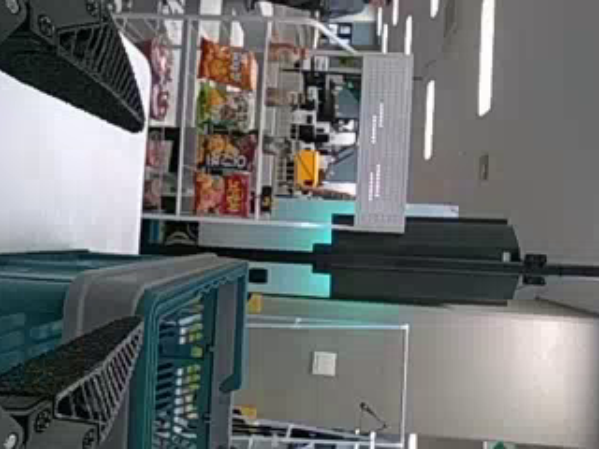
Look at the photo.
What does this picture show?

It shows a sideways indoor scene with two dark gripper fingers, a teal and grey basket, a white surface, a rack of colourful snack bags and ceiling lights.

Depth estimate for the spot at (379, 350), please.

It's about 226 cm away.

I want to know how far the basket near (231, 309) is from the camera.

Depth: 55 cm.

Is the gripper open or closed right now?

The gripper is open, with its two dark fingers spread apart.

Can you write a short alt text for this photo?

Sideways view from a robot gripper of a teal and grey basket beside a white surface, with bagged snacks on a rack behind.

What distance is the spot at (571, 356) from the camera at?

Close to 217 cm.

